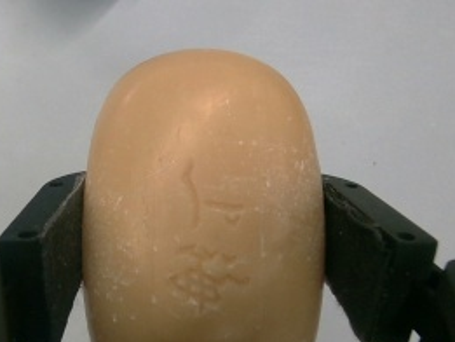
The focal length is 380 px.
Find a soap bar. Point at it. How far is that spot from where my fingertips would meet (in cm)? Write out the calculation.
Where the fingertips would meet: pixel (192, 193), depth ≈ 10.8 cm
Soap bar: pixel (204, 222), depth ≈ 7.6 cm
Ahead = object depth - fingertip depth = 7.6 - 10.8 = -3.2 cm
Right of the fingertips ≈ 0.1 cm
Down from the fingertips ≈ 0.7 cm
Straight-line distance = √(ahead² + right² + down²) = √((-3.2)² + 0.1² + 0.7²) = 3.3 cm
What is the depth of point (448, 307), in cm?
6.4
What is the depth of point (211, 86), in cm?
8.1
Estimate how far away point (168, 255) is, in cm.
7.6
